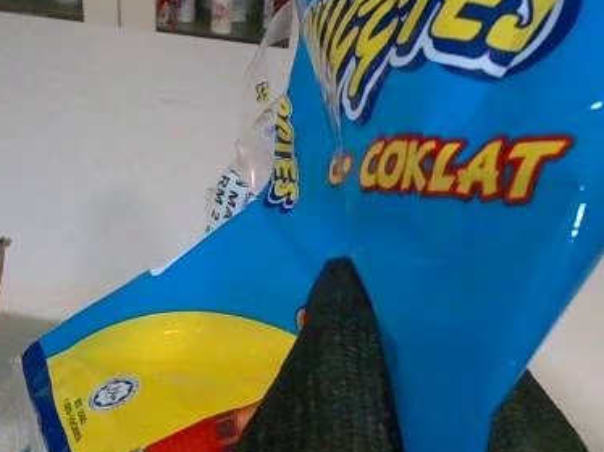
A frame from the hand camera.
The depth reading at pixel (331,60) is 0.12 m.
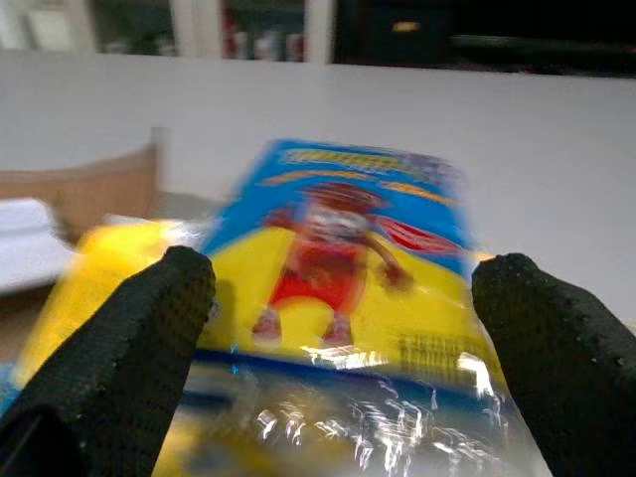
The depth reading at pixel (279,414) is 0.11 m.
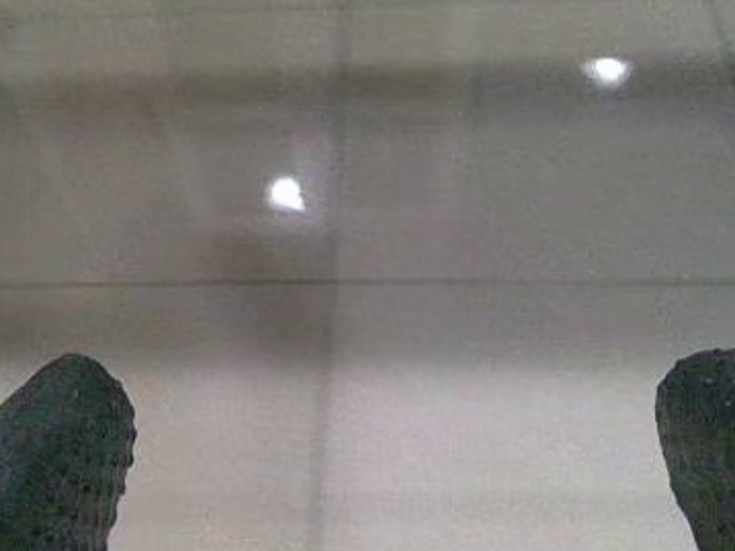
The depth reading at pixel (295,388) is 0.92 m.
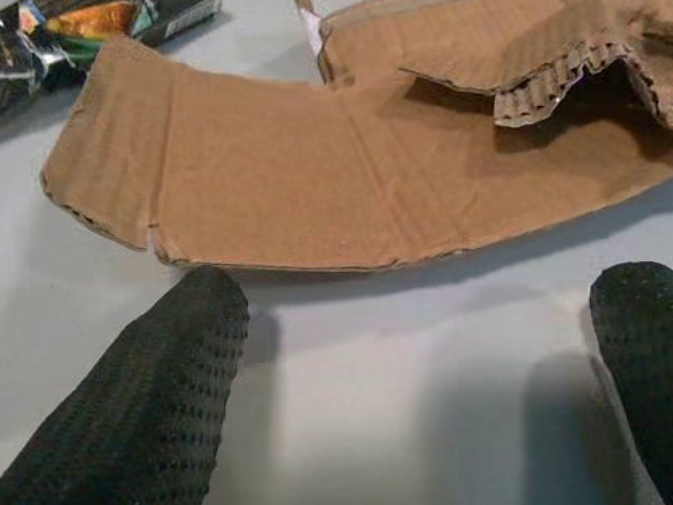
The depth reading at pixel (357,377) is 0.11 m.
